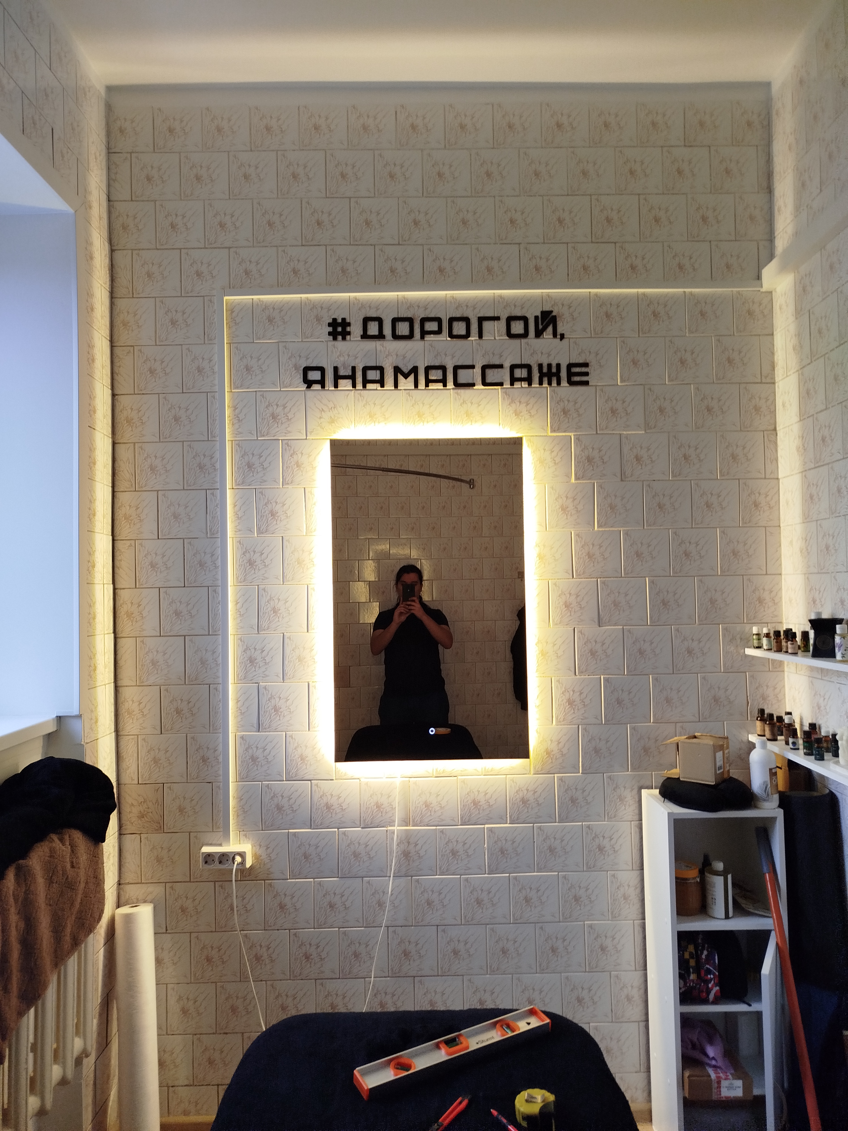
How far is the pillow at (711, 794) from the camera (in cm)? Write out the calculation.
Edges: (659, 794), (752, 793)
Physical size ≈ 27.5 cm
Size in pixels = sqrt((752 - 659)^2 + (794 - 793)^2) = 93 px
Focal length ≈ 780 px
Distance from the camera = focal length * physical size / size in pixels = 780 * 27.5 / 93 = 230.6 cm
